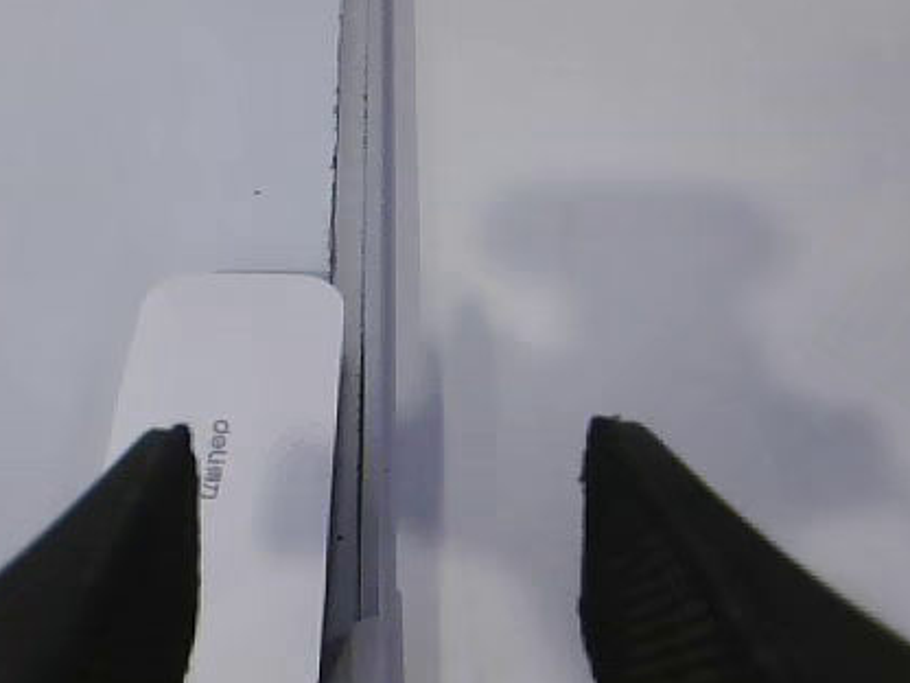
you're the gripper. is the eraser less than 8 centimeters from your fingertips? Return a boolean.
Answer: false
